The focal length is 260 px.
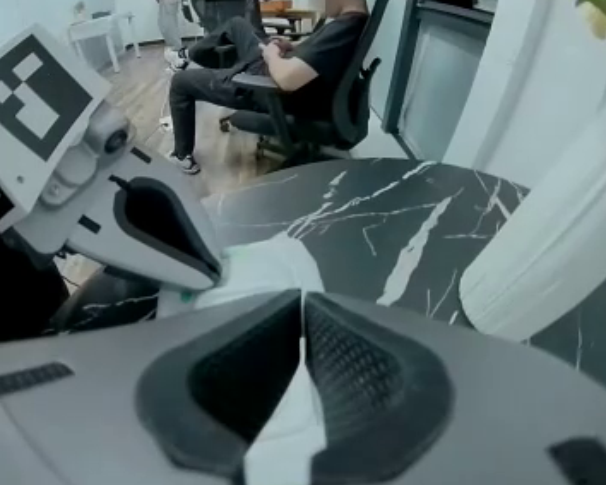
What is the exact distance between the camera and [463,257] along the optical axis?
0.881ft

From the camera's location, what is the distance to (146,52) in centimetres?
317.8

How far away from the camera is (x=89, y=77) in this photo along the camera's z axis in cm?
11.4

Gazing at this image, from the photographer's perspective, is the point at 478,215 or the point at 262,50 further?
the point at 262,50

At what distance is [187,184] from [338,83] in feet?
2.590

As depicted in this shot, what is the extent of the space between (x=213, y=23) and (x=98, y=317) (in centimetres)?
196.9

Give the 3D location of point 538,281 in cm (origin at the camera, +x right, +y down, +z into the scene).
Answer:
(16.3, 3.9, 14.9)

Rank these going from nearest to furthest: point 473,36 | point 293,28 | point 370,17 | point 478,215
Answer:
point 478,215
point 370,17
point 473,36
point 293,28

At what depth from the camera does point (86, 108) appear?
0.116m

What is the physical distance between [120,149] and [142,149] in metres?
0.026

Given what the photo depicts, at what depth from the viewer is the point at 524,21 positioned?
295 mm

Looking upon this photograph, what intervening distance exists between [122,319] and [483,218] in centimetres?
42.3

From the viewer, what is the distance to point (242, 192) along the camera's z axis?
318mm

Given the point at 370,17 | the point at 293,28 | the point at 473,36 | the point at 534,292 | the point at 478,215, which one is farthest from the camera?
the point at 293,28

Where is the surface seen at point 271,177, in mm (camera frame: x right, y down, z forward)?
(-44, -87, 340)

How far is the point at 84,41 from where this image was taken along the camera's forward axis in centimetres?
228.9

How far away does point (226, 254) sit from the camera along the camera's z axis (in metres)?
0.213

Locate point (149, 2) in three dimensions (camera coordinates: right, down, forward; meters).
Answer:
(-2.516, -3.537, 2.507)

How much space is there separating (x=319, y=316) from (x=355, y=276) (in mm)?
156

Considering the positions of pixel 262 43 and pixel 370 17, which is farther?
pixel 262 43

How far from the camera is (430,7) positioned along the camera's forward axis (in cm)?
82.8

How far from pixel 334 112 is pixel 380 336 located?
36.28 inches
